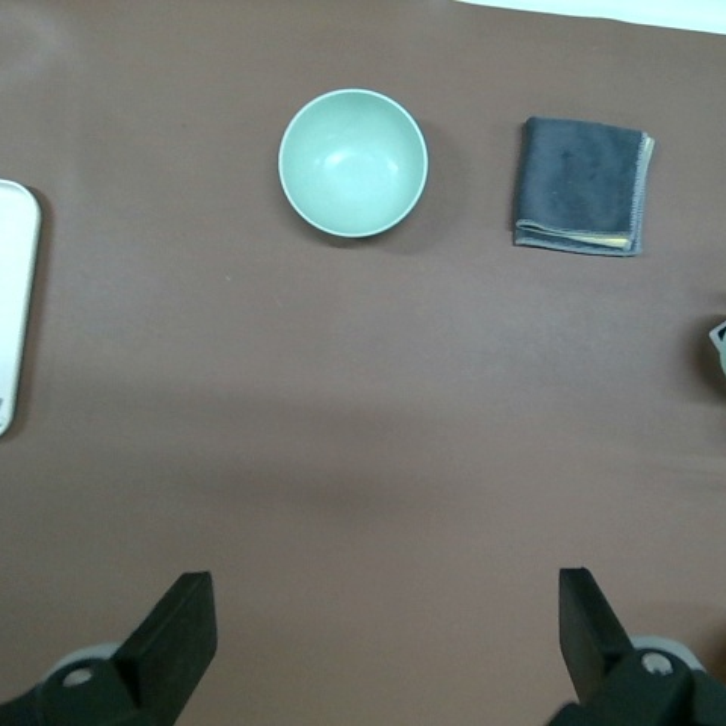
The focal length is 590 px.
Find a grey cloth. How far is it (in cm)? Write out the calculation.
Location: (580, 200)
Edge pixels: (574, 252), (591, 121)
Size in pixels = √((591 − 574)² + (252 − 121)²) = 132 px
Real size ≈ 12.6 cm
Depth = focal length × real size ÷ size in pixels = 590 × 12.6 ÷ 132 = 56.3 cm
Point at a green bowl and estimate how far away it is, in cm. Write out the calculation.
Location: (354, 147)
Edge pixels: (279, 163), (427, 163)
Size in pixels = 427 − 279 = 148 px
Real size ≈ 13.6 cm
Depth = focal length × real size ÷ size in pixels = 590 × 13.6 ÷ 148 = 54.2 cm
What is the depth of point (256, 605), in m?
0.587
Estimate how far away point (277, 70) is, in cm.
58.3
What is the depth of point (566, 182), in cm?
56.5
